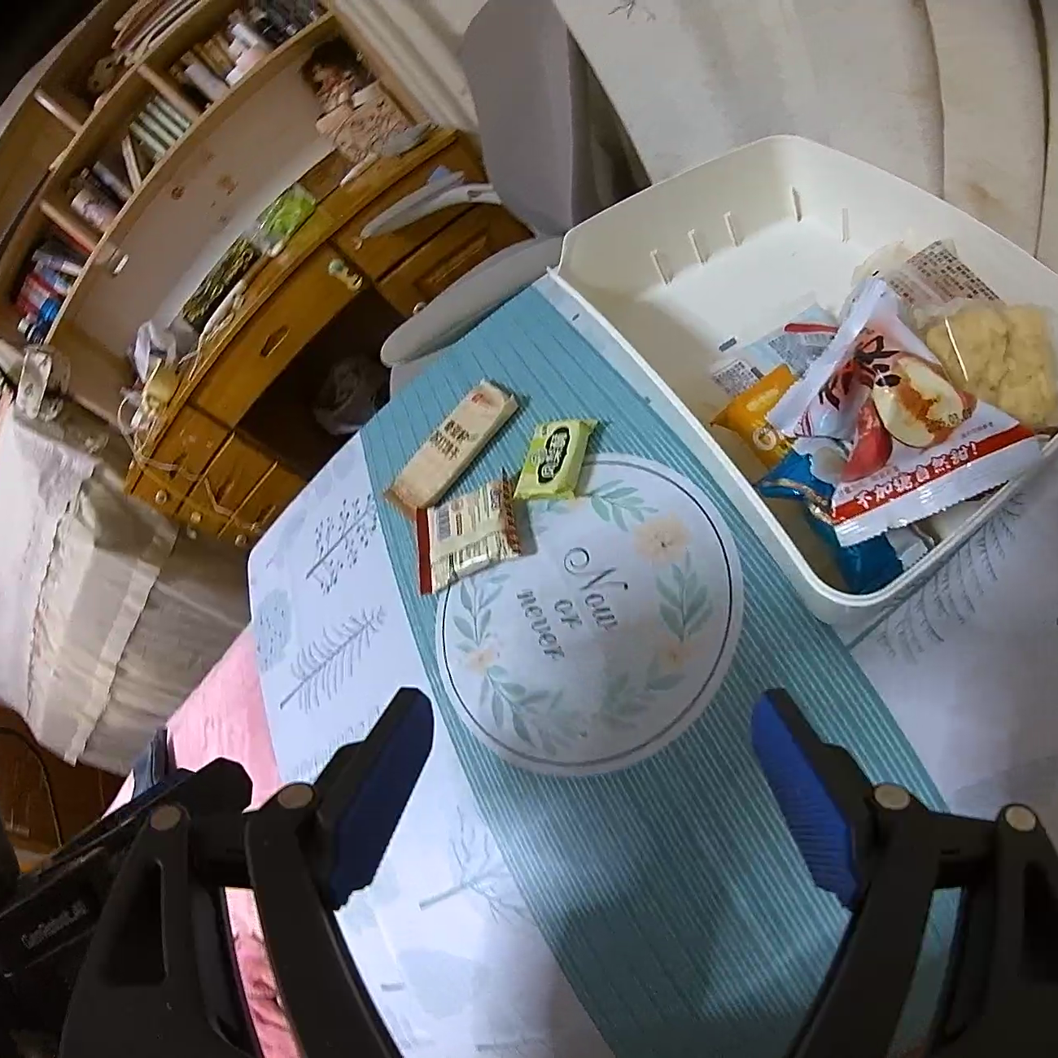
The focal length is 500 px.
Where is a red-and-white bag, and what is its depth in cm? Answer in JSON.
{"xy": [908, 432], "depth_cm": 15.1}
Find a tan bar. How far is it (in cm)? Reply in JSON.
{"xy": [454, 444], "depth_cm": 37.0}
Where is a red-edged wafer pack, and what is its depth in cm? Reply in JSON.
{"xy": [473, 538], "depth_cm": 32.9}
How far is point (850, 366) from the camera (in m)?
0.165
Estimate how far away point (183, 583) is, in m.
1.036
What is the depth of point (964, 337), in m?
0.166
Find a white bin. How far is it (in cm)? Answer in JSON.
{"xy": [640, 237], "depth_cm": 31.9}
